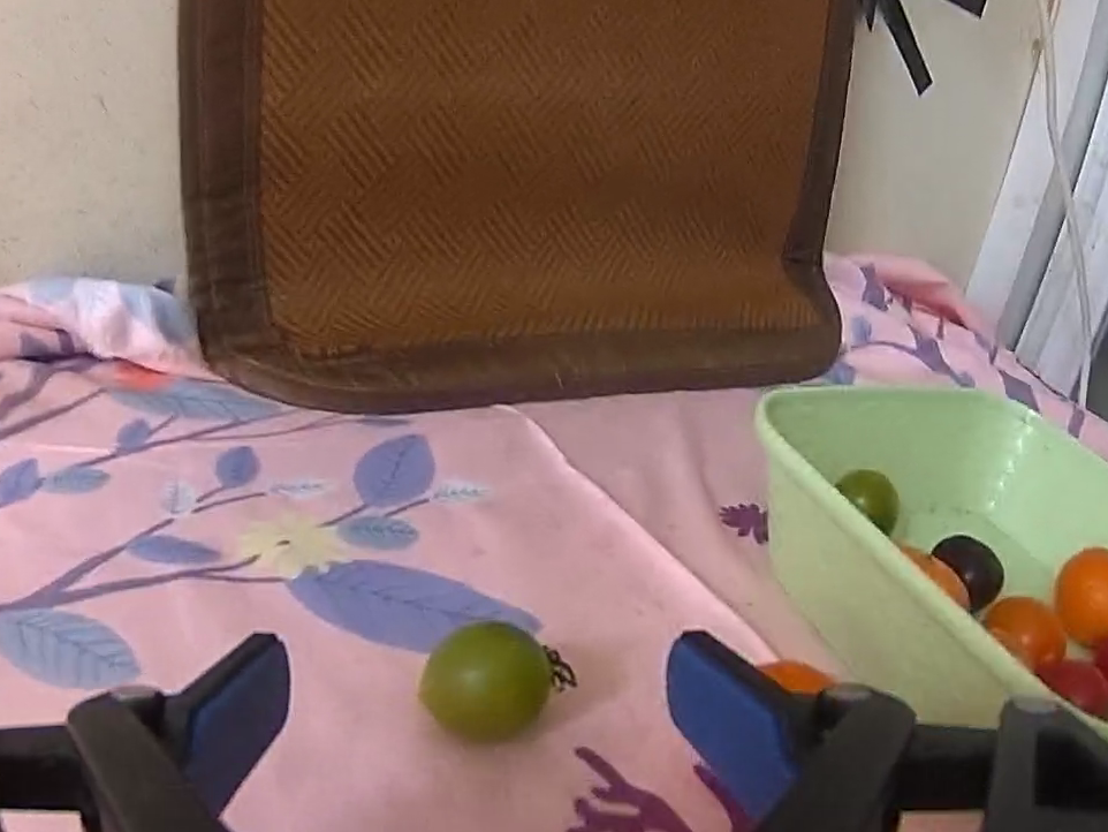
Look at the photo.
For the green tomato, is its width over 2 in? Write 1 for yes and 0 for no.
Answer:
0
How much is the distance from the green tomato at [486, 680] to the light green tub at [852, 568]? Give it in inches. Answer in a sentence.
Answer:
They're about 4.2 in apart.
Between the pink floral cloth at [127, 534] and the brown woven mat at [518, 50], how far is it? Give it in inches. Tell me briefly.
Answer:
About 10.8 in, straight-line.
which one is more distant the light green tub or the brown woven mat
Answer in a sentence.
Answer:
That's the brown woven mat.
